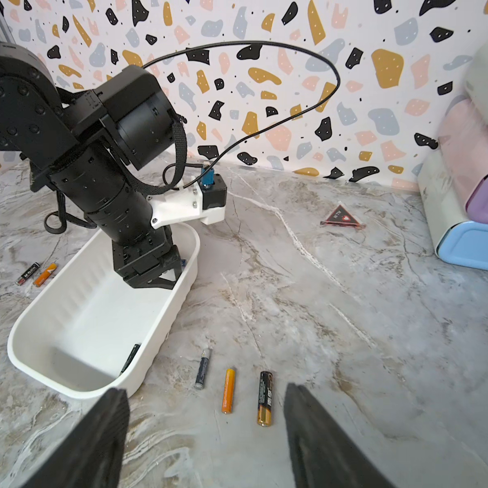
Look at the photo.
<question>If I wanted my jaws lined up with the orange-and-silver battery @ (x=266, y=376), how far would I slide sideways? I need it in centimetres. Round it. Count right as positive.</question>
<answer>+6</answer>
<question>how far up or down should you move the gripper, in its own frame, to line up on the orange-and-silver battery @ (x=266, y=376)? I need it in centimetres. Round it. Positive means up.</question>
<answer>-17</answer>
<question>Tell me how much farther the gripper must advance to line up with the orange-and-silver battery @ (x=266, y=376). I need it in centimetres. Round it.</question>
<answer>15</answer>
